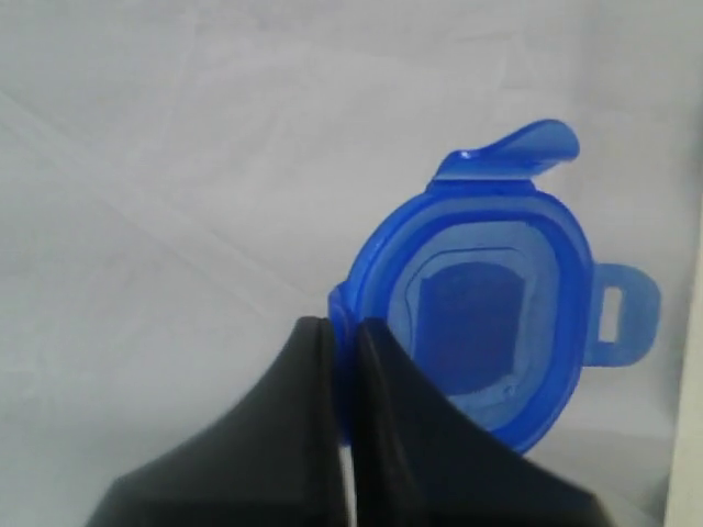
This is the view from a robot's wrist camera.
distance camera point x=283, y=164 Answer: Approx. 45.2 cm
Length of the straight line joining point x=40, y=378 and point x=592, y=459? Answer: Approx. 44.4 cm
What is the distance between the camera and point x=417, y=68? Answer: Approx. 45.6 cm
